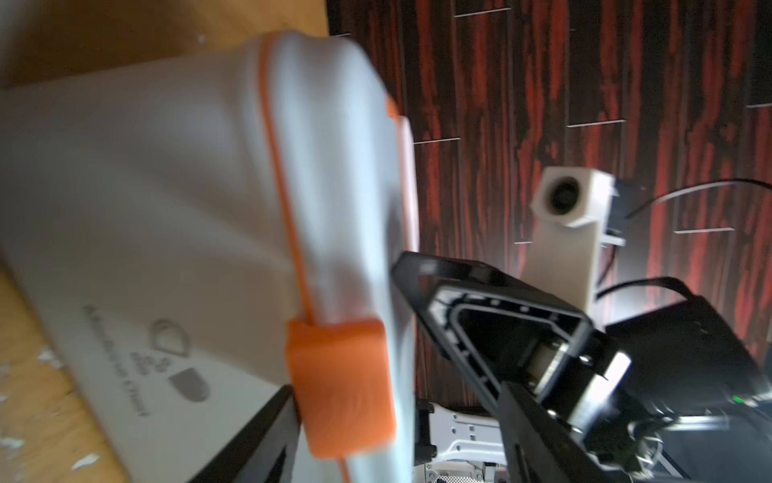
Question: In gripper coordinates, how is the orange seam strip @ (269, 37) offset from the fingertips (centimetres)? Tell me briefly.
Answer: 3.6 cm left, 10.2 cm up and 3.1 cm forward to get there.

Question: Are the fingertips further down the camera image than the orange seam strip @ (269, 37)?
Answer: Yes.

